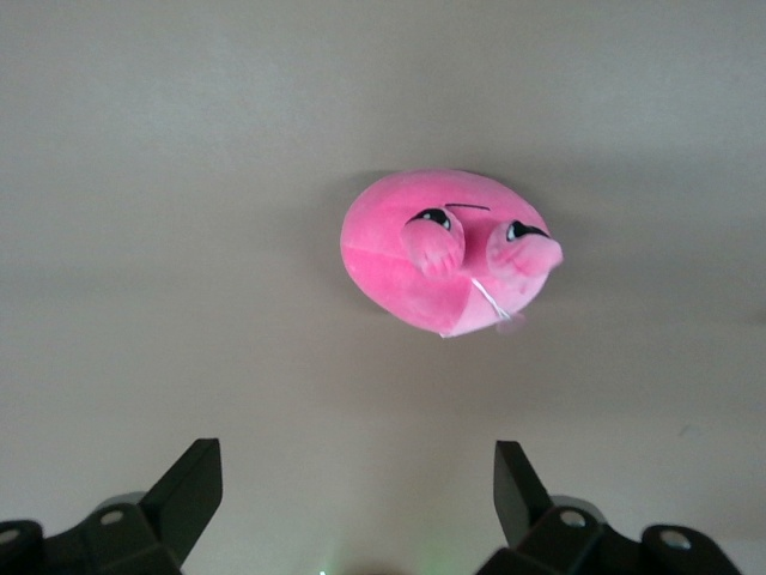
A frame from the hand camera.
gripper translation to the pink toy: right by 1.8 inches; up by 3.1 inches; forward by 5.6 inches
